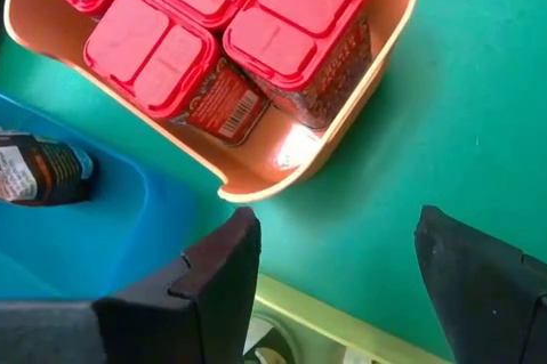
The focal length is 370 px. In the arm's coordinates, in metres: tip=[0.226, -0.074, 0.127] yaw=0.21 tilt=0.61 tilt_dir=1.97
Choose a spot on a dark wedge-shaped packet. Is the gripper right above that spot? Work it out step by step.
Dark wedge-shaped packet: at (8, 164)
Where the gripper would land: (346, 242)
Offset right in the image ≈ -0.197 m
Offset up in the image ≈ 0.044 m
Image right, in the arm's axes = (cos(yaw), sin(yaw)) = (cos(0.21), sin(0.21)) = (0.978, 0.208)
Image up, in the arm's axes = (-sin(yaw), cos(yaw)) = (-0.208, 0.978)
Move = offset right × image right + offset up × image up = -0.197 × (0.978, 0.208) + 0.044 × (-0.208, 0.978) = (-0.202, 0.002) m
Target = tip + move = (0.226, -0.074) + (-0.202, 0.002) = (0.024, -0.072) m
Length of the move = √((-0.202)² + 0.002²) = 0.202 m
Lined up (within 0.02 m)? 0.202 ≥ 0.02, so no
